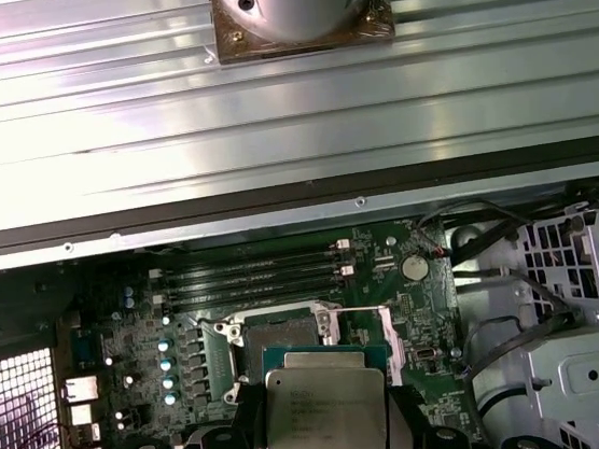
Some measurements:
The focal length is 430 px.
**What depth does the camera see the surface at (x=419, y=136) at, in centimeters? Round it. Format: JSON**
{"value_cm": 38}

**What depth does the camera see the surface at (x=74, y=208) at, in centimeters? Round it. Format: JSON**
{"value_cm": 38}

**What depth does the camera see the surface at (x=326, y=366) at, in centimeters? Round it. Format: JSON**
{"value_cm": 15}

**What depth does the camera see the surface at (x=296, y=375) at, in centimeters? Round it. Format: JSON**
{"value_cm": 15}

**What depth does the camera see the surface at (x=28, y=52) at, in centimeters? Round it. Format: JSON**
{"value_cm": 39}

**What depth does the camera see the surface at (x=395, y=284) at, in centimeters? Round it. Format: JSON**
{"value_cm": 34}

